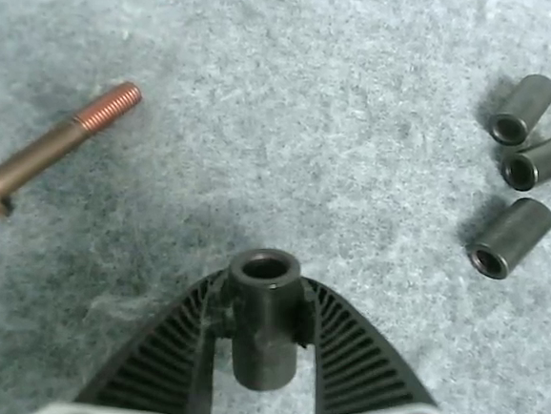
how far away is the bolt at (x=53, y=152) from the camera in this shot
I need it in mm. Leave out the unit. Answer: 159
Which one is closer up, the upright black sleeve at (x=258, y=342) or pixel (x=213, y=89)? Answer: upright black sleeve at (x=258, y=342)
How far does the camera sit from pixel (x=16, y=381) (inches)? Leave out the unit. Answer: 5.3
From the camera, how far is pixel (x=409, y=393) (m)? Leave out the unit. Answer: 0.081
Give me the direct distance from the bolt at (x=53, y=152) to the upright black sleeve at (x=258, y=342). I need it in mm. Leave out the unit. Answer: 105
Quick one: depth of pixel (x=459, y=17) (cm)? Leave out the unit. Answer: 22.8
